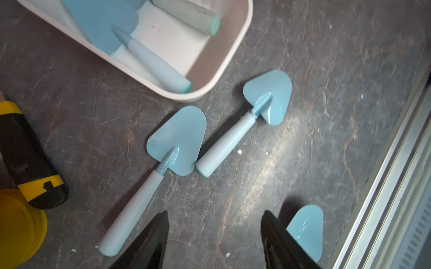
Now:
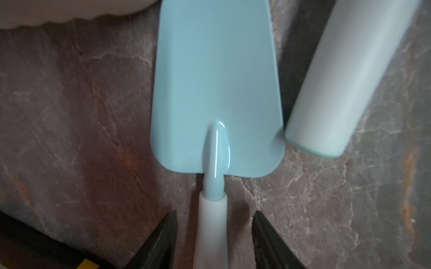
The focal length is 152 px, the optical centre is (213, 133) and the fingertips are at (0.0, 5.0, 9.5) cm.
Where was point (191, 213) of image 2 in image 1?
[141, 179]
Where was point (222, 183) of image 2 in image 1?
[165, 170]
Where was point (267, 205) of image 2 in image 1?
[176, 193]
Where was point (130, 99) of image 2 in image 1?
[150, 119]
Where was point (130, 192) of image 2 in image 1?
[118, 153]
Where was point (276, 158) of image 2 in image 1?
[189, 171]
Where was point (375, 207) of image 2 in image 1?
[214, 214]
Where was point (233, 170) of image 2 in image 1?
[172, 167]
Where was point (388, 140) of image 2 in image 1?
[226, 187]
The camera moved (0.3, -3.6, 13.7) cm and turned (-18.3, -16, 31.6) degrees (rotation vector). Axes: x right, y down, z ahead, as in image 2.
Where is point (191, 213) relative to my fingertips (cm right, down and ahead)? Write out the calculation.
In image 1: (141, 179)
Lens distortion: small
Without the rotation = (141, 179) rotated by (18.3, 16, -31.6) degrees = (207, 146)
Shift in y = 146 - 213 = -67 px
Pixels from centre = 146 - 133 = 13 px
Depth = (focal length * move down - pixels from centre * move ahead) / shift = (152 * (-3.6) - 13 * 13.7) / (-67) = (-547.2 - 178.1) / (-67) = -725.3 / (-67) = 10.8 cm
Right of the camera ≈ -1.6 cm
Down from the camera ≈ 5.3 cm
Offset = (right, down, depth) - fingertips = (-1.6, 5.3, 10.8) - (0.0, 5.0, 9.5) = (-1.6, 0.3, 1.3) cm
Between the fingers? maybe
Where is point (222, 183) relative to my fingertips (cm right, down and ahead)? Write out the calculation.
In image 1: (165, 170)
Lens distortion: small
Without the rotation = (165, 170) rotated by (18.3, 16, -31.6) degrees = (220, 129)
Shift in y = 129 - 183 = -54 px
Pixels from centre = 129 - 133 = -4 px
Depth = (focal length * move down - pixels from centre * move ahead) / shift = (152 * (-3.6) - (-4) * 13.7) / (-54) = (-547.2 - (-54.8)) / (-54) = -492.4 / (-54) = 9.1 cm
Right of the camera ≈ 0.5 cm
Down from the camera ≈ 2.8 cm
Offset = (right, down, depth) - fingertips = (0.5, 2.8, 9.1) - (0.0, 5.0, 9.5) = (0.5, -2.2, -0.4) cm
Between the fingers? no
